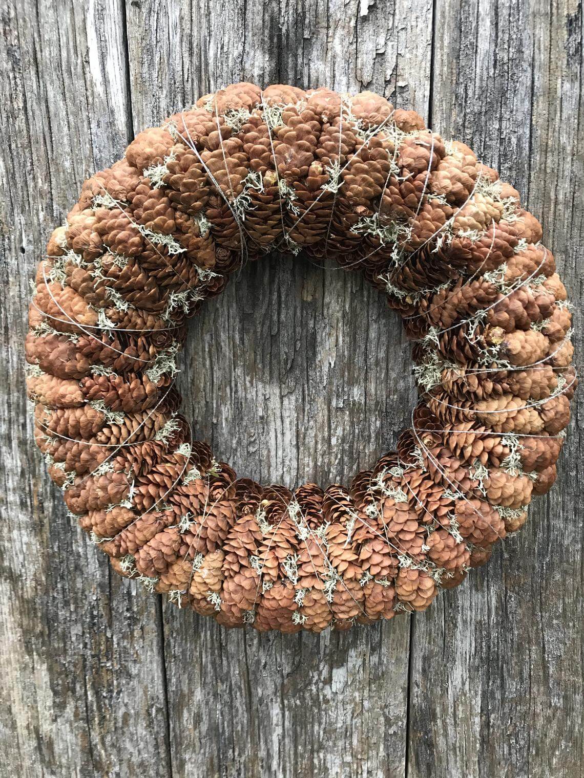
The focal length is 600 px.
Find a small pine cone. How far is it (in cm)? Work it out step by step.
Position in the image: (139, 533)
Endpoints: (106, 553), (172, 512)
Apparent size = sqrt((172 - 106)^2 + (553 - 512)^2) = 78 px
Actual size: about 5.0 cm
Distance = focal length * actual size / apparent size = 600 * 5.0 / 78 = 38.5 cm
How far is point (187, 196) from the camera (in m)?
0.371
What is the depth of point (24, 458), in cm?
46.5
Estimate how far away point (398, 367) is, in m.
0.459
